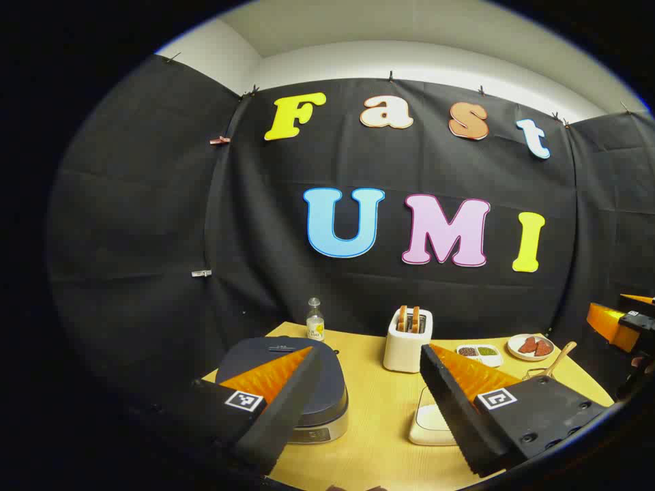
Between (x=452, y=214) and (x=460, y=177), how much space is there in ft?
0.61

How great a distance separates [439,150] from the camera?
0.74 m

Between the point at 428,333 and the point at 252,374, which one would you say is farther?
the point at 428,333

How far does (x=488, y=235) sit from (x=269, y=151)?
1.08 m

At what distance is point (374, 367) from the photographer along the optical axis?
0.56 meters

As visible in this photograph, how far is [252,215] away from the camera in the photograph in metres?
0.95

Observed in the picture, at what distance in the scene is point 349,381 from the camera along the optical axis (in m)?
0.50

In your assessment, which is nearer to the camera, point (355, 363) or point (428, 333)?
point (428, 333)

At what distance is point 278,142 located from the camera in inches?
37.26

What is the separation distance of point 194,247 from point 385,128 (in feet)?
3.47

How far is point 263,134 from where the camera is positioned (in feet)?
3.16

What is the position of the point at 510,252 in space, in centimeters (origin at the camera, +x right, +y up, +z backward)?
(73.8, -3.0, -66.3)

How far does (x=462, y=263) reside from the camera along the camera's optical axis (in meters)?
0.73

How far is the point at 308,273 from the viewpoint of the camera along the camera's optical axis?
35.34 inches

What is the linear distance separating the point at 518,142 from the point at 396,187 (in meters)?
0.67

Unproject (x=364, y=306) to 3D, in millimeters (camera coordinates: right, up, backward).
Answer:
(144, -281, -840)

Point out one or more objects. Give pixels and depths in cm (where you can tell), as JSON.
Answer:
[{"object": "toaster", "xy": [407, 340], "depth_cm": 49.6}, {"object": "rice cooker", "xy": [323, 389]}]

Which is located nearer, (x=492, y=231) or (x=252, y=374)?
(x=252, y=374)
